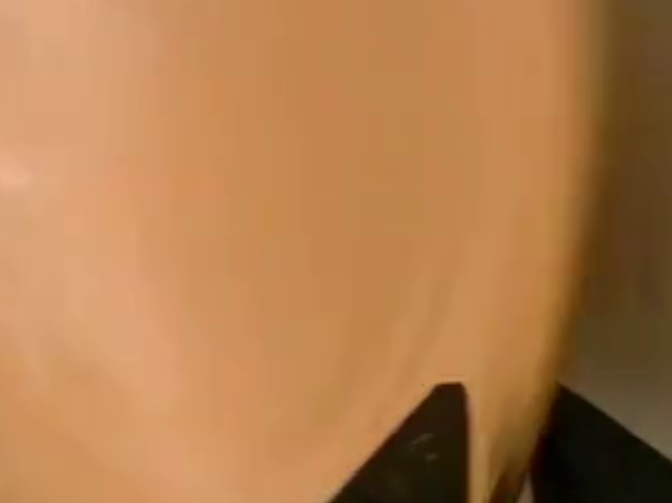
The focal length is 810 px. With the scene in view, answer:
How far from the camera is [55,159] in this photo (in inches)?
6.79

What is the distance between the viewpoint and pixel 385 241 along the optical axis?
0.13 meters

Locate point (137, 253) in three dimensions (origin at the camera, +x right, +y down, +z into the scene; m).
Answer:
(-0.038, 0.001, 0.162)

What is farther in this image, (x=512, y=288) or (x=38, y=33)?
(x=38, y=33)

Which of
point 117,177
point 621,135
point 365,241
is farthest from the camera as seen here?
point 117,177

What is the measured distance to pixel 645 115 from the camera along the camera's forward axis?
108 mm

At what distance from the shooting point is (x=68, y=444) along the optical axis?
0.17 meters

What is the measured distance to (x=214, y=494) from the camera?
15.7cm

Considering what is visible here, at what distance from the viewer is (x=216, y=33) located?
0.15m

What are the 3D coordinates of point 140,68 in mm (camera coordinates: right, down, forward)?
(-36, -34, 158)

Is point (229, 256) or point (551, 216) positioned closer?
point (551, 216)

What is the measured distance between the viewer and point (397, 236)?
13.2 centimetres

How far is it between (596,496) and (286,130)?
89 mm

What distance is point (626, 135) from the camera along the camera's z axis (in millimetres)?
110

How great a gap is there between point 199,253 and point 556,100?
7.3 centimetres

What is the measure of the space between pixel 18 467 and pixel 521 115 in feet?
0.44

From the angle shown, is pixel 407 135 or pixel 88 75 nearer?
pixel 407 135

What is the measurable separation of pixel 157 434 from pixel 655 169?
10.8cm

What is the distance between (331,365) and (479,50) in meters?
0.06

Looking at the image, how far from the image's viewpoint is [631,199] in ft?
0.36

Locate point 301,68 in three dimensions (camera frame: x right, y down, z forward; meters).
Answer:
(-0.005, -0.031, 0.139)

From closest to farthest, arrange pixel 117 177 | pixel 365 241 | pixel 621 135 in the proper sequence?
1. pixel 621 135
2. pixel 365 241
3. pixel 117 177

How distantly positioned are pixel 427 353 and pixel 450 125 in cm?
3.7
